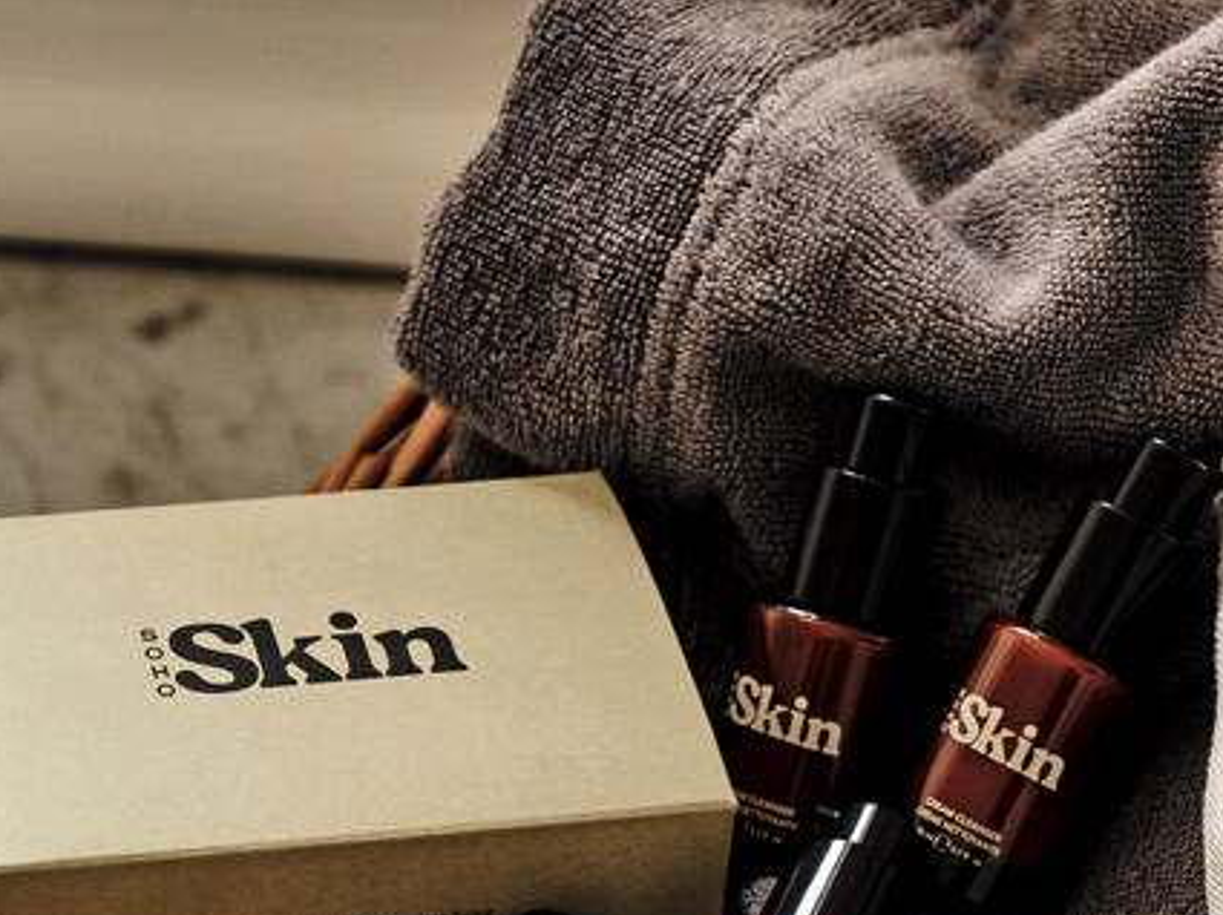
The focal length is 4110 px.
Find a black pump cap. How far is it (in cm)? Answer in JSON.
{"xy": [864, 519], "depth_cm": 76.7}
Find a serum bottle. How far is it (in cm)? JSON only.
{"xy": [1054, 697], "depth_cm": 74.8}
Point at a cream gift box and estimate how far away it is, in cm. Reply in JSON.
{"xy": [289, 746], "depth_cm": 73.0}
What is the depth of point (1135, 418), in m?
0.768
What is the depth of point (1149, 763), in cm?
77.9
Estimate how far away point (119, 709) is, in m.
0.729
